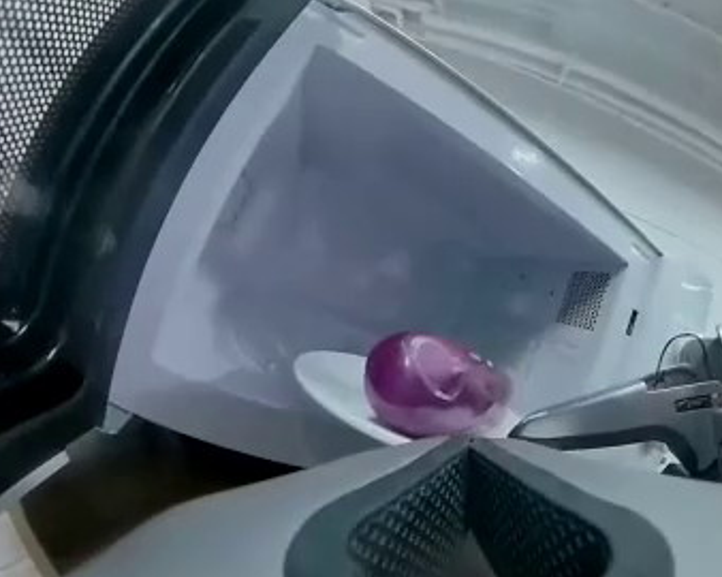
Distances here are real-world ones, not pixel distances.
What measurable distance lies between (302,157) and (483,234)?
22.2 centimetres

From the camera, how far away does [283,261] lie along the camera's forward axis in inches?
16.32

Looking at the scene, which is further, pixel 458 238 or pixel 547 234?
pixel 458 238

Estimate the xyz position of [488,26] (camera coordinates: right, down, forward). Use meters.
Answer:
(0.806, -1.992, 1.877)

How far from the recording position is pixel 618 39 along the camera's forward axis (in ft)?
4.822

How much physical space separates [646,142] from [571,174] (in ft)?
9.057

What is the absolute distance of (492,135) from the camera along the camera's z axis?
168mm

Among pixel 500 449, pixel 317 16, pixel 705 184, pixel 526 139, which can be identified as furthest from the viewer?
pixel 705 184

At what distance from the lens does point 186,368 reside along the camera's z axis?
157 millimetres

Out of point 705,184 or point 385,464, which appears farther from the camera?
point 705,184

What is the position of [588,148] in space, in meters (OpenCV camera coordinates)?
(1.684, -1.112, 1.927)

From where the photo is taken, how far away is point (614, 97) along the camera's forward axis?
59.89 inches

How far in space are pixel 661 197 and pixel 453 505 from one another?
9.291ft

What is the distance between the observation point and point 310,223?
414mm

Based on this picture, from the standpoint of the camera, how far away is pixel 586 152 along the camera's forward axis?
6.332 ft

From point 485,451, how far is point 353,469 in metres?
0.039

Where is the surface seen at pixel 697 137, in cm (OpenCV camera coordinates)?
(220.7, -107.2, 127.1)

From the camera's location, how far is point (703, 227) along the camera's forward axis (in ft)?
5.043

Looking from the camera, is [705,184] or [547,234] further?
[705,184]

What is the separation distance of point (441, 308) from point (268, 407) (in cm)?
32.6

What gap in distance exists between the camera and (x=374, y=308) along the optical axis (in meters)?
0.440

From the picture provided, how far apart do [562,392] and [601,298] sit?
0.088m

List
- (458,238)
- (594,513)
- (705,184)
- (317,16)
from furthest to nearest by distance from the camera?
(705,184) > (458,238) > (317,16) > (594,513)
